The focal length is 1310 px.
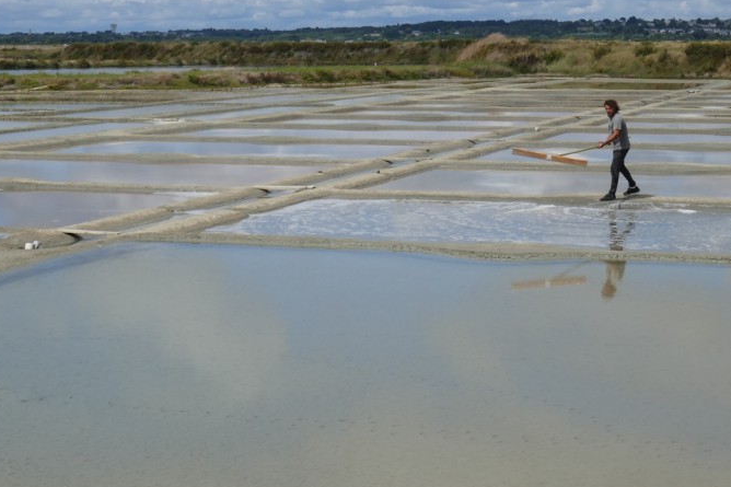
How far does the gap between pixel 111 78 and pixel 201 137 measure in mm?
30690

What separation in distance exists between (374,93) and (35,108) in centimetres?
1410

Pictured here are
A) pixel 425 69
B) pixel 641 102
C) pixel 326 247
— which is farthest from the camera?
pixel 425 69

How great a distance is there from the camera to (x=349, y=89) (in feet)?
167

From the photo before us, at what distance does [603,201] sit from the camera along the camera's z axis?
14.9 metres

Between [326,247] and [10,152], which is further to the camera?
[10,152]

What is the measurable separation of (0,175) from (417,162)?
6050 millimetres

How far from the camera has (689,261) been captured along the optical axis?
11.1 m

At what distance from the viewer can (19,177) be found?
17.6 meters

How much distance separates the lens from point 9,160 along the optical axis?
2034cm

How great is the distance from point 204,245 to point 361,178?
548 centimetres

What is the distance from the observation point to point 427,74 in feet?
214

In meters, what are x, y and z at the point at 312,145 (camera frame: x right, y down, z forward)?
(-0.95, -1.76, 23.38)

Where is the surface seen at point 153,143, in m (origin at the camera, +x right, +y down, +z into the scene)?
(-3.82, -1.80, 23.53)

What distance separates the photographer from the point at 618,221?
43.8 feet

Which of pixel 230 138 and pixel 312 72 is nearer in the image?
pixel 230 138

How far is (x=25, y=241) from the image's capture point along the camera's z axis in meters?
11.8

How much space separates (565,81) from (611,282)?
1975 inches

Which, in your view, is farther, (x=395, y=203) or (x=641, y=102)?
(x=641, y=102)

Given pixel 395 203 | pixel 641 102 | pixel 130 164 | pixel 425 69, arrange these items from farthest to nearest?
pixel 425 69, pixel 641 102, pixel 130 164, pixel 395 203

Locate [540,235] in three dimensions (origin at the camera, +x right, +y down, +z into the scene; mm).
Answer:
(1651, -73, 12424)

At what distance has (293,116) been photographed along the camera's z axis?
31.8 meters

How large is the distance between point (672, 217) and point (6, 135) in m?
15.7
